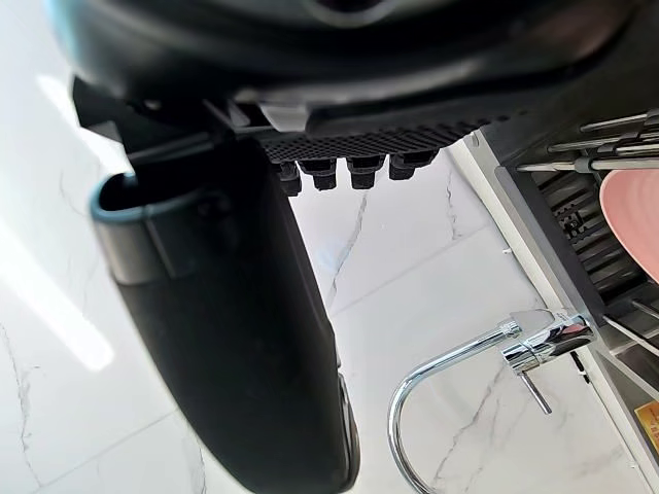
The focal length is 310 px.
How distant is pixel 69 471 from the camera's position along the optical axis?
23.36 inches

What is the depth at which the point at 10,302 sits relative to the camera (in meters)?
0.54

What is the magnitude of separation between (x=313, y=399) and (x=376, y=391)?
51.1cm

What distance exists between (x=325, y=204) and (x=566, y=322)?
0.36 metres

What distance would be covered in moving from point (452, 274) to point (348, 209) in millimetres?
188

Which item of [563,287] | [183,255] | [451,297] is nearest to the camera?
[183,255]

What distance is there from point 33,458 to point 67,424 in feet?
0.51

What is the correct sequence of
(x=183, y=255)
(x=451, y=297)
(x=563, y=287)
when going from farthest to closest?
1. (x=451, y=297)
2. (x=563, y=287)
3. (x=183, y=255)

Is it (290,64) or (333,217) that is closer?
(290,64)

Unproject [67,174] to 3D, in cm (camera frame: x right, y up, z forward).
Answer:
(-43.2, 12.3, 49.1)

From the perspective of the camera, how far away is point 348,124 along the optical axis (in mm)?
63

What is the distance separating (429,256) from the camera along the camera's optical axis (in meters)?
0.47

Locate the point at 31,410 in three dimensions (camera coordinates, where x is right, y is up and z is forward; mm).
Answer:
(-587, -305, 576)

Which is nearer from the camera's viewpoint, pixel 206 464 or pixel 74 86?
pixel 74 86

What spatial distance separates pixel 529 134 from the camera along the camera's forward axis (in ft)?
0.94

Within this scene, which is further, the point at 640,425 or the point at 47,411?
the point at 47,411

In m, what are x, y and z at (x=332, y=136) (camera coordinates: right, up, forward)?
(-0.001, 0.025, 0.067)

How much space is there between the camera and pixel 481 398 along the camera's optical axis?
50.7 centimetres

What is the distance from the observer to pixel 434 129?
69 mm

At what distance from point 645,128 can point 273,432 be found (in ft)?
1.05

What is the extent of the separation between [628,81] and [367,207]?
1.013 ft

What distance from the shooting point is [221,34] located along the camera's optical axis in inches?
1.78

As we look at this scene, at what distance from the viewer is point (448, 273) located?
475 millimetres
